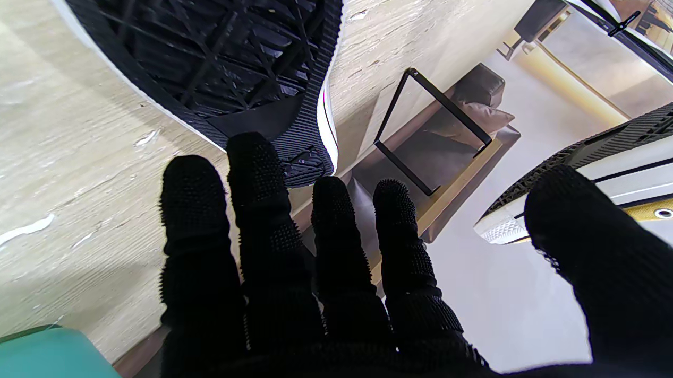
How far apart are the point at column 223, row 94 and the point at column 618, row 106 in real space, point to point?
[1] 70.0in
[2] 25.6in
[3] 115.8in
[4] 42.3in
4

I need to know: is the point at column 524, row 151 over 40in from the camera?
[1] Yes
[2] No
2

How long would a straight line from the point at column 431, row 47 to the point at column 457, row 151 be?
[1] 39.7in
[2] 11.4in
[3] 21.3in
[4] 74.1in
2

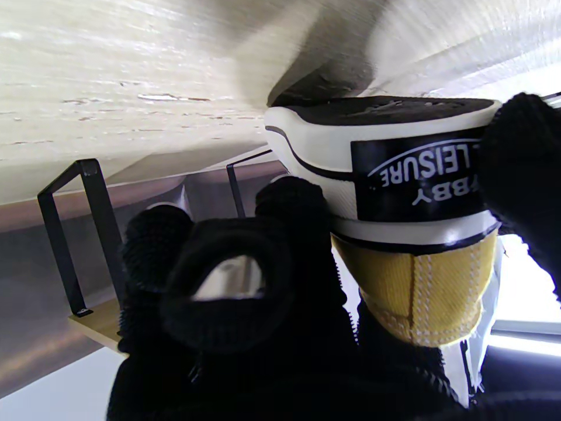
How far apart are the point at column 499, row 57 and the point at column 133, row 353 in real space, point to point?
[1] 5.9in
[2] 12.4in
2

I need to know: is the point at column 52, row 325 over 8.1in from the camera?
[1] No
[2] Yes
2

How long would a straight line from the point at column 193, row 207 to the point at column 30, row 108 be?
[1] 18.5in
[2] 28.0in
1

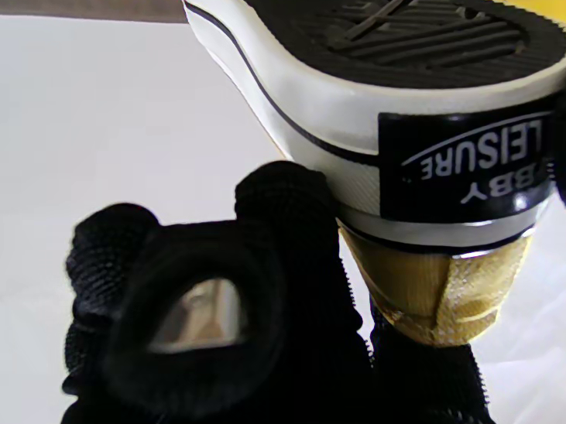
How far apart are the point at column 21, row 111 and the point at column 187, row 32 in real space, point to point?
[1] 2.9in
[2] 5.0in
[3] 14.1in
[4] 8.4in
2

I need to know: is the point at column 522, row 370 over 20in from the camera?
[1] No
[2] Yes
2

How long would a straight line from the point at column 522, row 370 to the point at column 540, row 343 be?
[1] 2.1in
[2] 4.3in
1

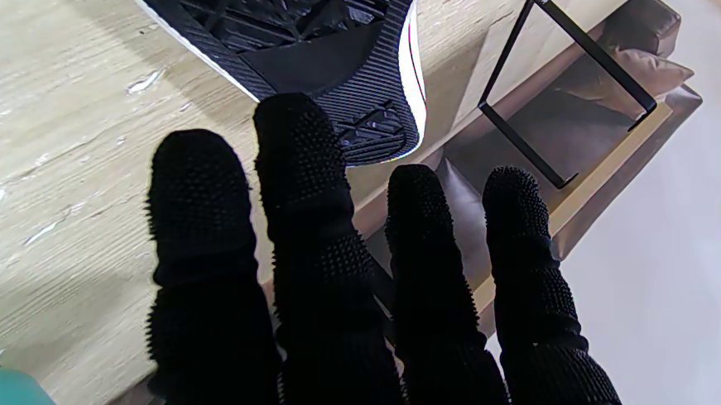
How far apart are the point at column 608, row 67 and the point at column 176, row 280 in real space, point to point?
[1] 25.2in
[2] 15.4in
2

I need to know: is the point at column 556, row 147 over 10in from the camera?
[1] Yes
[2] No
1

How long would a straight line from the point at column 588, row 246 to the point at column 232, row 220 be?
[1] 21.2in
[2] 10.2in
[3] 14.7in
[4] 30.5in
1

